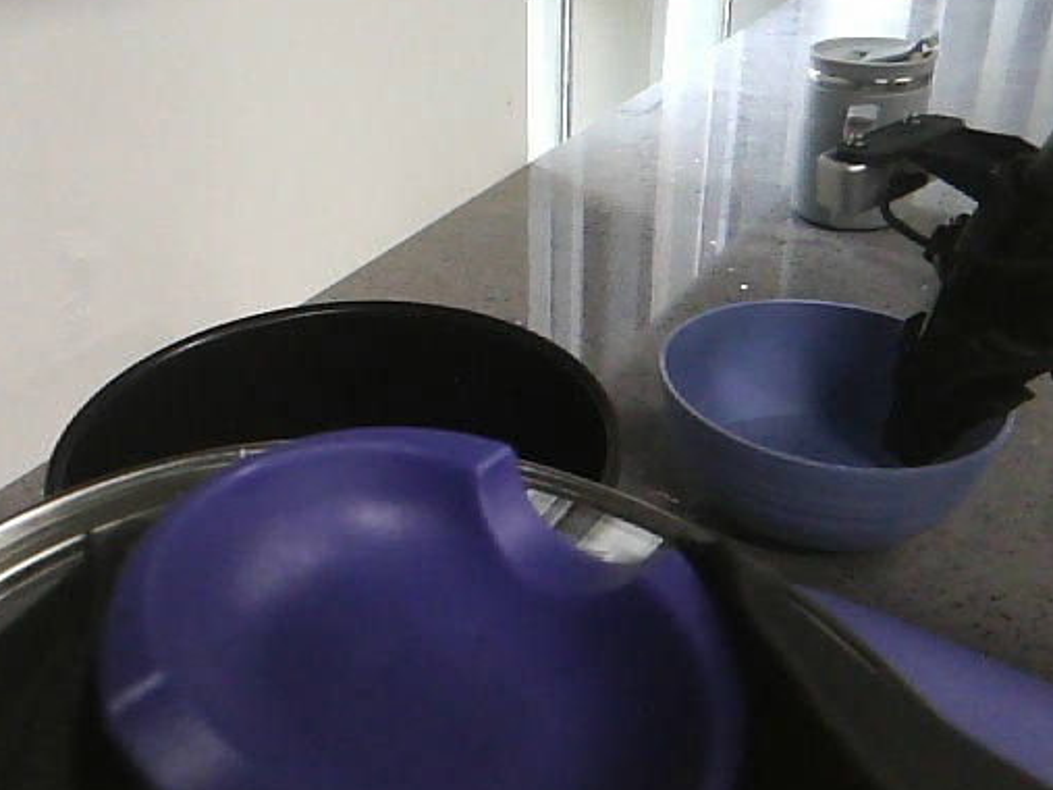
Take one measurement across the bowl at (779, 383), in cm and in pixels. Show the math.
Real span ≈ 13.9 cm
Edge pixels: (699, 316), (934, 524)
Span in pixels = sqrt((934 - 699)^2 + (524 - 316)^2) = 314 px
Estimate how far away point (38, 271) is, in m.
0.514
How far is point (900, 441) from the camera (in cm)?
48.0
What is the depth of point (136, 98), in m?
0.541
